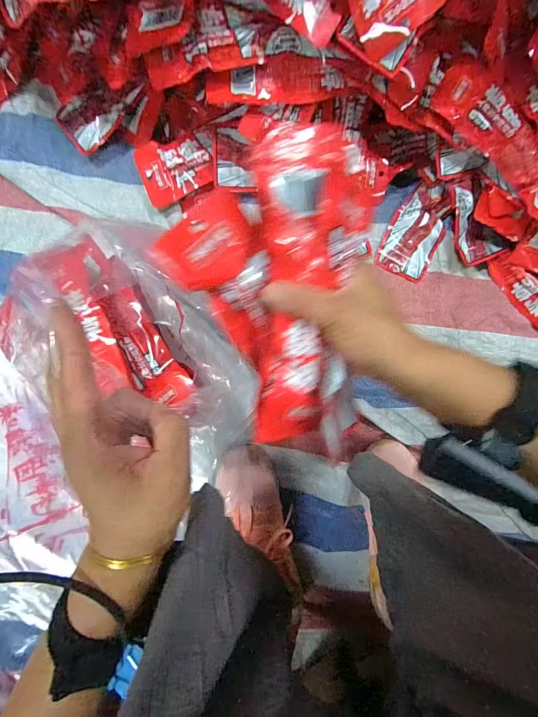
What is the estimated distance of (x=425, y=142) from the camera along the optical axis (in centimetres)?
45.6

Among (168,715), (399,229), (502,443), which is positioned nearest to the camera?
(168,715)

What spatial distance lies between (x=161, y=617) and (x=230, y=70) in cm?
51.8

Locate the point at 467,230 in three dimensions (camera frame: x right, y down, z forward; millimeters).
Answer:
(279, -180, 470)

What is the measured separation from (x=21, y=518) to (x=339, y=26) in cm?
69.8

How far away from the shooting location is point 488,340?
1.624 feet

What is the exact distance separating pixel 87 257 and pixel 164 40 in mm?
252

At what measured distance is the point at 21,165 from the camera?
46.3 cm

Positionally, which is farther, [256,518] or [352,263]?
[256,518]

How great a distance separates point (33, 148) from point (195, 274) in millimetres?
426

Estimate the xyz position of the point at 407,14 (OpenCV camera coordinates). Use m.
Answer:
(0.134, -0.334, 0.324)

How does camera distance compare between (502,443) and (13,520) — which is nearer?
(502,443)

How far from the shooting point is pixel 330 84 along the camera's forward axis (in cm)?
39.8

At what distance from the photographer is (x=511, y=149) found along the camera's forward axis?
16.13 inches

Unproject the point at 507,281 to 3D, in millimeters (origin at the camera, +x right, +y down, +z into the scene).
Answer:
(351, -112, 490)

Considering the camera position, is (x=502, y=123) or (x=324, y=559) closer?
(x=502, y=123)

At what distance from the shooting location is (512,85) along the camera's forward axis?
1.280 ft

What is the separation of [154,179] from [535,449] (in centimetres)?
50.7

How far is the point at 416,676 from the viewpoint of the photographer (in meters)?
0.186

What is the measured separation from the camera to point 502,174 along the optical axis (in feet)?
1.393

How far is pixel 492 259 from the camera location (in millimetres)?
484

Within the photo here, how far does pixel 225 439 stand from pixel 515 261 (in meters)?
0.485

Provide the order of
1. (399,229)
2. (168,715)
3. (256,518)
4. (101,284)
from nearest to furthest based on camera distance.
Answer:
(168,715), (101,284), (256,518), (399,229)
